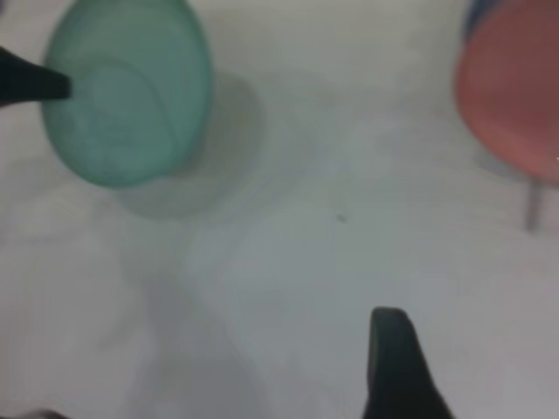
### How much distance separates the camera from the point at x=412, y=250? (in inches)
approximately 17.5 in

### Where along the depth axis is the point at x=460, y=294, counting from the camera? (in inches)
approximately 16.3 in

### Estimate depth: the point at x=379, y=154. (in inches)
approximately 19.6 in

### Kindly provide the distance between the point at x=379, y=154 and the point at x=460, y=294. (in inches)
approximately 6.0 in

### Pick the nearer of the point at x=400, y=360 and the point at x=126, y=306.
the point at x=400, y=360

